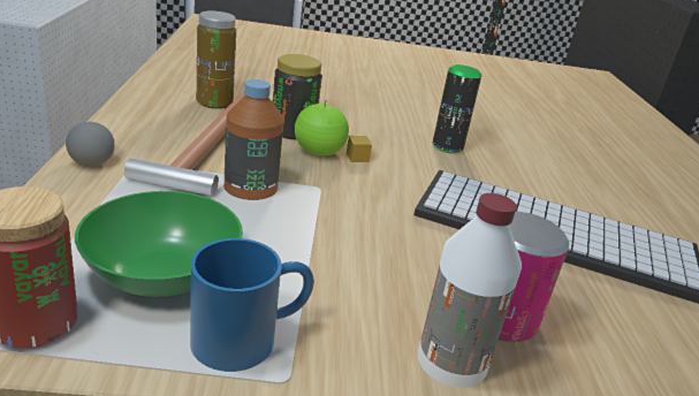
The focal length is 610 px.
Of the point at (235, 195) and the can seen at (456, 108), which is a longer way from the camera? Reply in plain English.
=> Of the point at (235, 195) and the can seen at (456, 108), the more remote from the camera is the can seen at (456, 108).
Tell me the distance between the can seen at (456, 108) and the bowl seen at (152, 240). Reply in plain English.
=> The direct distance between the can seen at (456, 108) and the bowl seen at (152, 240) works out to 50.4 cm.
Estimate the extra distance from the camera to the block seen at (358, 149) compared with the mug seen at (238, 314). Reply in plain English.
=> The depth of the block seen at (358, 149) exceeds that of the mug seen at (238, 314) by 40.3 cm.
